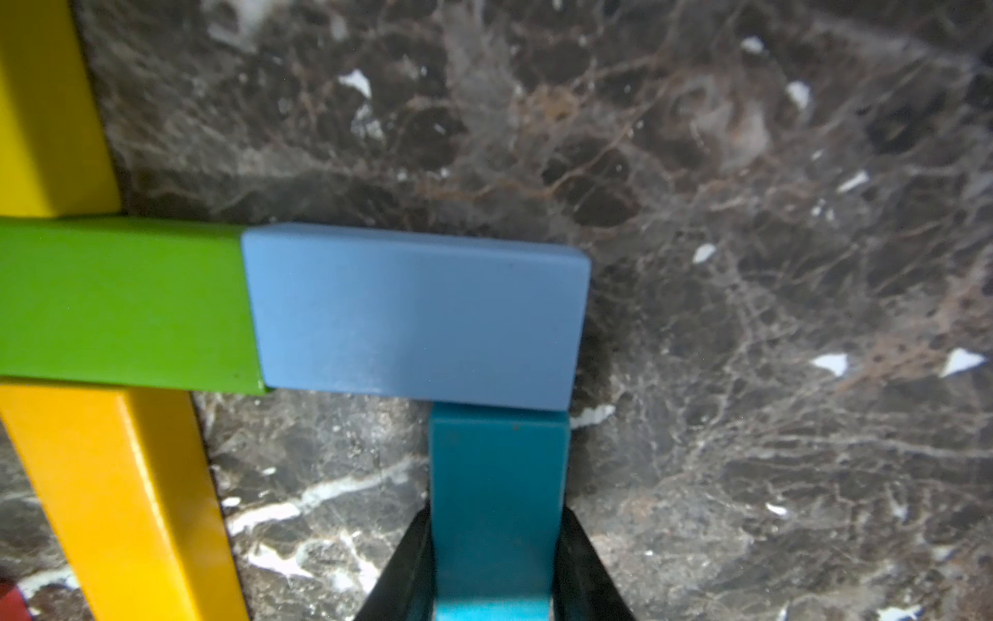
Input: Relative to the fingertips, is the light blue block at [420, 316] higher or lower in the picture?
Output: Higher.
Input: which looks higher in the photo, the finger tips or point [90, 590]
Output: The finger tips.
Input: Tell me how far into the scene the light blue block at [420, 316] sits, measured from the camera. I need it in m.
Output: 0.063 meters.
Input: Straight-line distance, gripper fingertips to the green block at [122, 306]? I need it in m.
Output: 0.091 meters.
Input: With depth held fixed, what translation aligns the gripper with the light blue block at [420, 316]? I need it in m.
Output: 0.013 meters left, 0.060 meters up.
